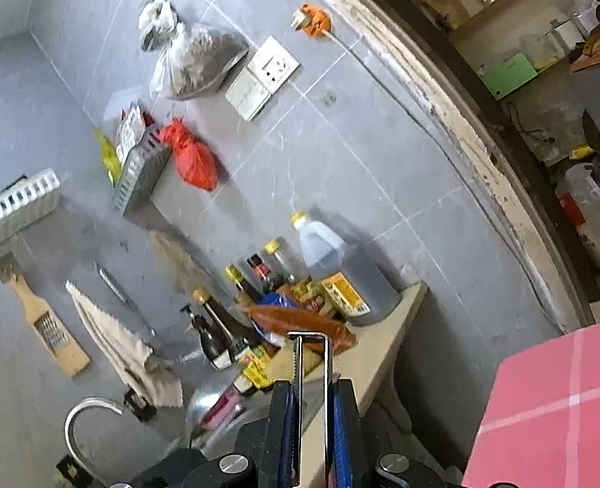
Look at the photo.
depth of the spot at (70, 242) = 82.3 cm
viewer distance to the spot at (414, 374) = 81.1 cm
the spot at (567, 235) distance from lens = 114.4 cm
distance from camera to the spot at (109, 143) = 91.0 cm
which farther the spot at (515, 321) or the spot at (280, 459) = the spot at (515, 321)
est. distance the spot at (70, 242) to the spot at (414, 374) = 92.2 cm
